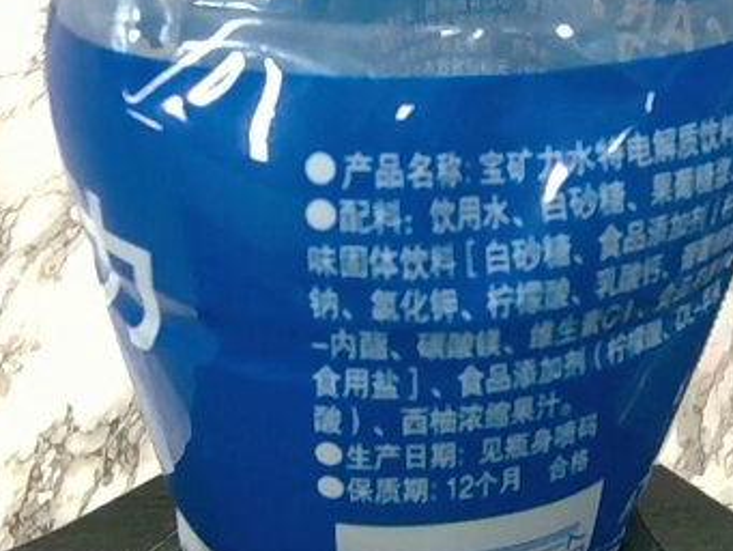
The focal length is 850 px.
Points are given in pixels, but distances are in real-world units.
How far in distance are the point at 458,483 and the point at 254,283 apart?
0.022 meters

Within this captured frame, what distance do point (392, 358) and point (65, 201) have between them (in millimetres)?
558

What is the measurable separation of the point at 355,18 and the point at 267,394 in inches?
1.06

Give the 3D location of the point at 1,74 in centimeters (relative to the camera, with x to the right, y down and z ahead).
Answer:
(-25.9, -14.3, 64.1)

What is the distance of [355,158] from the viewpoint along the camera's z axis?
0.053m

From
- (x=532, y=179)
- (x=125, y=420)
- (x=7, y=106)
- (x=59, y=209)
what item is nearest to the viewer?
(x=532, y=179)

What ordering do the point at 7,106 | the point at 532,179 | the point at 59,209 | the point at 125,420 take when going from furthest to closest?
the point at 7,106 > the point at 59,209 > the point at 125,420 > the point at 532,179

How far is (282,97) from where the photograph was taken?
5.4cm

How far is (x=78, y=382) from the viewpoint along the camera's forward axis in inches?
20.21

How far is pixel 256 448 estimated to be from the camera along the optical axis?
65mm

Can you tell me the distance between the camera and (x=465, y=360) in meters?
0.058

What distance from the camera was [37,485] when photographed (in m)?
0.486

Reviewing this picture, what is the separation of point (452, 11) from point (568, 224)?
1.6cm

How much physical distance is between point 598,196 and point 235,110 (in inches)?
0.94

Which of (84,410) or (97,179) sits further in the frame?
(84,410)

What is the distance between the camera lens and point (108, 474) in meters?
0.483

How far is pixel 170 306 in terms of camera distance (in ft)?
0.206

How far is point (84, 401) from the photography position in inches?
19.95

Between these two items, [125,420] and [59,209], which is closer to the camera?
[125,420]

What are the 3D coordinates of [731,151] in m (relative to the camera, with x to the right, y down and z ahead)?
(0.026, -0.009, 0.058)

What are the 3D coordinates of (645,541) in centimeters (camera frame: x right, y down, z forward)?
(2.7, 2.6, 7.9)
